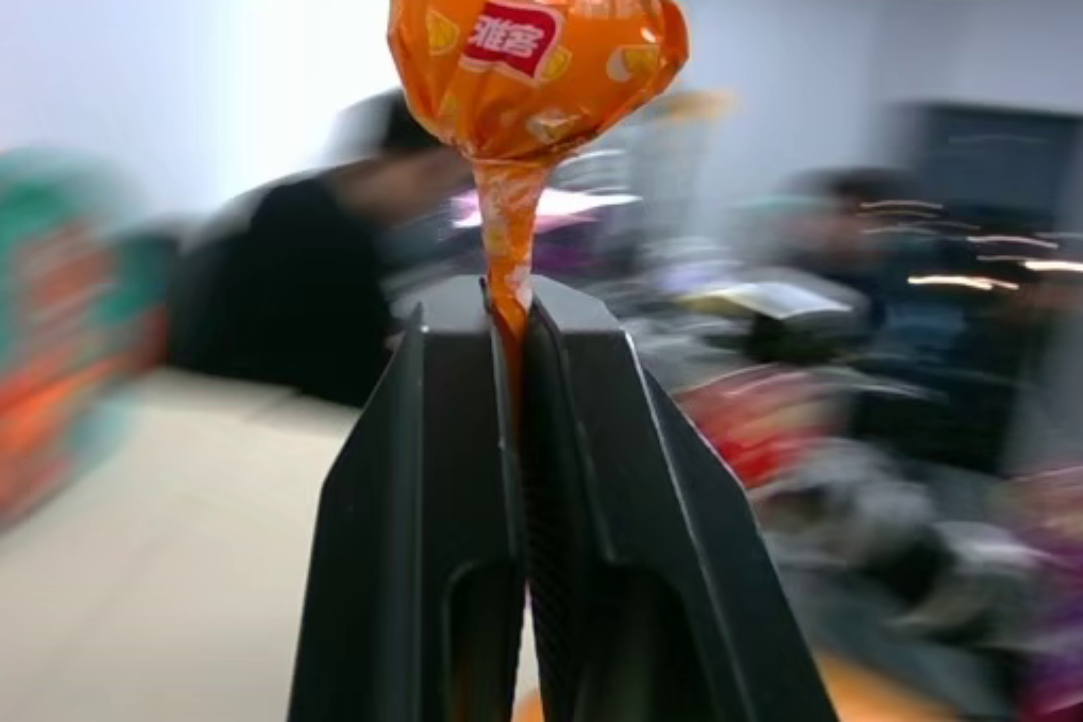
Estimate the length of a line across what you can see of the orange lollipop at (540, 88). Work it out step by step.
Physical size ~ 3.0 cm
Endpoints: (436, 133), (683, 29)
Size in pixels = sqrt((683 - 436)**2 + (133 - 29)**2) = 268 px
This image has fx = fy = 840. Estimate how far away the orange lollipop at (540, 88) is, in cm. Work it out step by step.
Depth = focal length * physical size / size in pixels = 840 * 3.0 / 268 = 9.4 cm
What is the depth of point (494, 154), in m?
0.093
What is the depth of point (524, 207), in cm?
9.4
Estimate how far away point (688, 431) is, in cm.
6.9
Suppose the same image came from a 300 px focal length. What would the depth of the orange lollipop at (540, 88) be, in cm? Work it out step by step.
Depth = focal length * physical size / size in pixels = 300 * 3.0 / 268 = 3.4 cm
